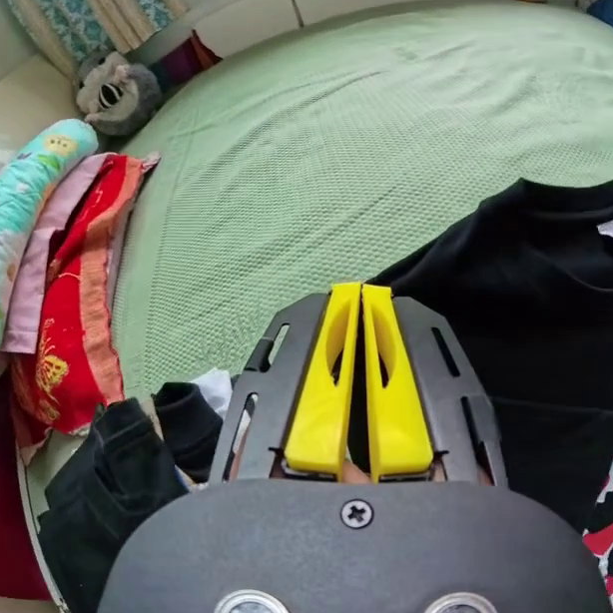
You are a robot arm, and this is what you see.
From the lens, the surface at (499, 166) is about 26.1 centimeters away.
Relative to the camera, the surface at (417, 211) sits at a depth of 28.2 centimeters.
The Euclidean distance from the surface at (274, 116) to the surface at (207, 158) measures 15.9 centimeters.
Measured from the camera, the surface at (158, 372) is 35.9 centimeters away.
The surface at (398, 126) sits 35.2 centimeters from the camera.
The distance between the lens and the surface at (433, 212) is 27.4 centimeters.
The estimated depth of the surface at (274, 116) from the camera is 49.4 centimeters.
